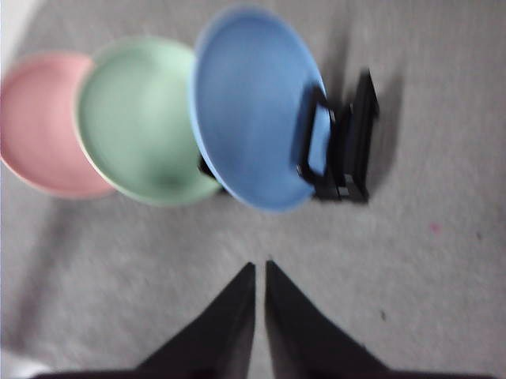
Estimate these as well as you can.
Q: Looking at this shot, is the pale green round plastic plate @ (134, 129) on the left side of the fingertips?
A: Yep.
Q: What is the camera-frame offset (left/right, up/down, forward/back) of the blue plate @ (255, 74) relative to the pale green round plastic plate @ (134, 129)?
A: Right by 14.1 centimeters, then up by 4.4 centimeters, then back by 6.3 centimeters.
